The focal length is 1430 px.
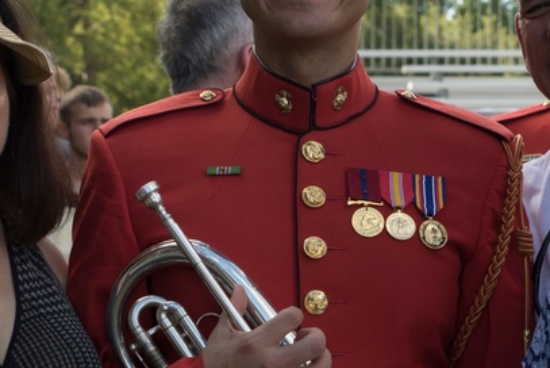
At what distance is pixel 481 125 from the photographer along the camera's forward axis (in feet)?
10.5

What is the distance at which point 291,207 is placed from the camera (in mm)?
3057

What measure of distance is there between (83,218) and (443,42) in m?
17.1

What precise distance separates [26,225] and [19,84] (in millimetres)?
314

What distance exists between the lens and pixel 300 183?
10.1 ft

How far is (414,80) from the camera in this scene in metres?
19.5

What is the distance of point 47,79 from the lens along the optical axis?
3157 millimetres

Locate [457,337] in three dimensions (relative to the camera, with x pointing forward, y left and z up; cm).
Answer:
(304, -39, -33)

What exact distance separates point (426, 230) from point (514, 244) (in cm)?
20

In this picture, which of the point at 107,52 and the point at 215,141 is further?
the point at 107,52

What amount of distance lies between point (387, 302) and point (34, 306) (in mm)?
721

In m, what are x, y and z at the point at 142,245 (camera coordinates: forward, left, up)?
(3.06, 0.28, -0.13)

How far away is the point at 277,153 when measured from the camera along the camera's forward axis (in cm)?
312

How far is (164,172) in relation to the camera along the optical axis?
3.10 m

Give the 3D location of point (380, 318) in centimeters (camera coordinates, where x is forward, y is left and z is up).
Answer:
(296, -22, -28)

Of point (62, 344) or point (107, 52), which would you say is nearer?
point (62, 344)

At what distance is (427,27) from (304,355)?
17.0 metres

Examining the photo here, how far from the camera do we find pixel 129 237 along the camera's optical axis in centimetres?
304

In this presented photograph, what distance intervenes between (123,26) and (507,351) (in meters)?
19.2

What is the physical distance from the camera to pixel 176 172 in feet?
10.2
